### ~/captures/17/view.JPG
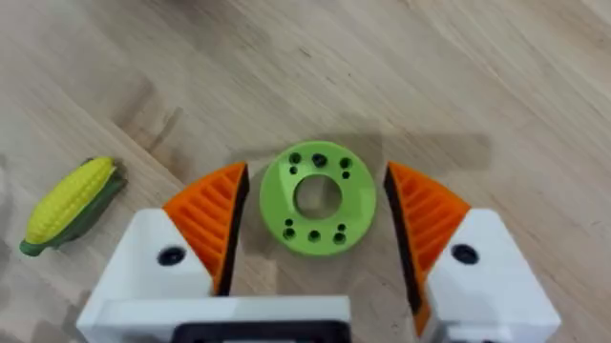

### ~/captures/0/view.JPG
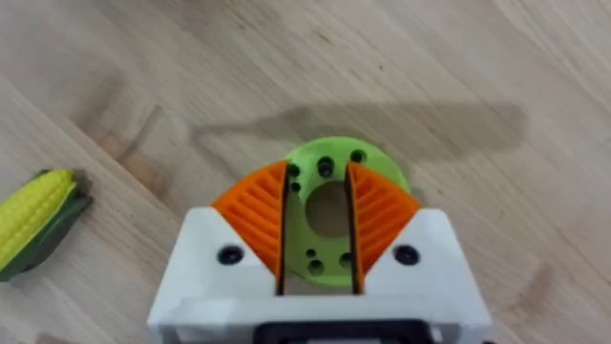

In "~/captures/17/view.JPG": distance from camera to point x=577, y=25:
28 cm
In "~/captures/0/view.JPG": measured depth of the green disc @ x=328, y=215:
22 cm
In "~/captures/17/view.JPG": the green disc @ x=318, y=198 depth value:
28 cm
